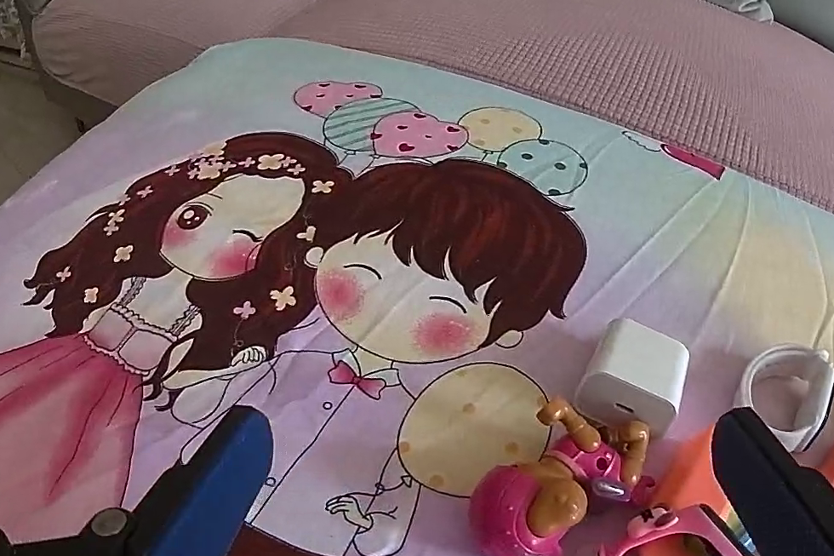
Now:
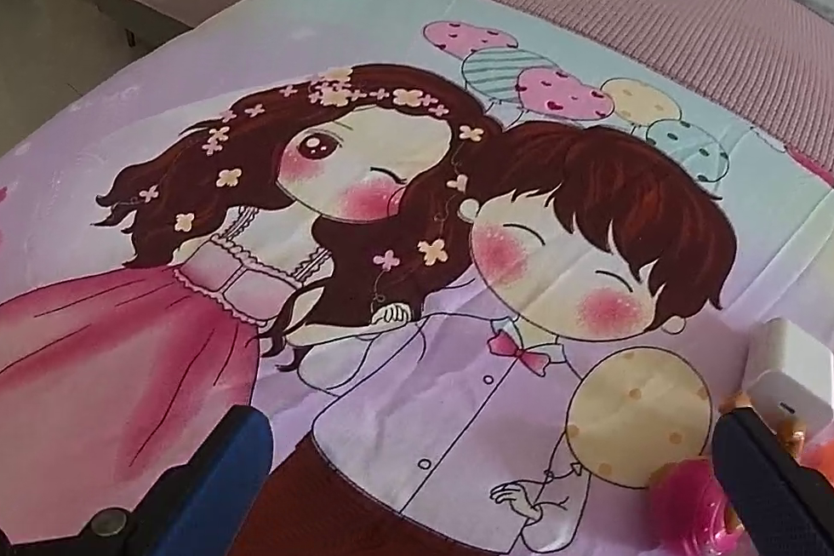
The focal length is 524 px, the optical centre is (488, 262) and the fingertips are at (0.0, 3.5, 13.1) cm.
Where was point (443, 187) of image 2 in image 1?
[293, 239]
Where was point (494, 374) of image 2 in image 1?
[333, 400]
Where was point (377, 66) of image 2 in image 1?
[247, 136]
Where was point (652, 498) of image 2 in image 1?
[474, 506]
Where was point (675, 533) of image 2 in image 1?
[486, 538]
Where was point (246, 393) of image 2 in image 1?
[130, 430]
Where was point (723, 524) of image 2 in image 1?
[527, 527]
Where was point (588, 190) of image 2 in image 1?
[428, 222]
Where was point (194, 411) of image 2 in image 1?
[95, 447]
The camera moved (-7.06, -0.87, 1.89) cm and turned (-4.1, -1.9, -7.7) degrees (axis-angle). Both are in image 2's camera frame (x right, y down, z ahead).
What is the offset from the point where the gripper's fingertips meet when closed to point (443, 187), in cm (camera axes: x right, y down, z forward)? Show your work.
In image 1: (293, 239)
Lens distortion: too large to triangulate
Depth by eye ≈ 25.2 cm
Right of the camera = (x − centre x) × depth / focal length = (443 − 488) × 25.2 / 524 = -2.2 cm
Down from the camera = (y − centre y) × depth / focal length = (187 − 262) × 25.2 / 524 = -3.6 cm
From the fingertips = (right, down, depth) − fingertips = (-2.2, -3.6, 25.2) − (0.0, 3.5, 13.1) = (-2.2, -7.1, 12.1) cm
Between the fingers? no
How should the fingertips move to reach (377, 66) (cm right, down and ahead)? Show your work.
In image 1: (247, 136)
Lens distortion: too large to triangulate
Depth by eye ≈ 30.4 cm
Right of the camera ≈ -6.9 cm
Down from the camera ≈ -12.2 cm
From the fingertips = (right, down, depth) − fingertips = (-6.9, -12.2, 30.4) − (0.0, 3.5, 13.1) = (-6.9, -15.7, 17.3) cm
Between the fingers? no
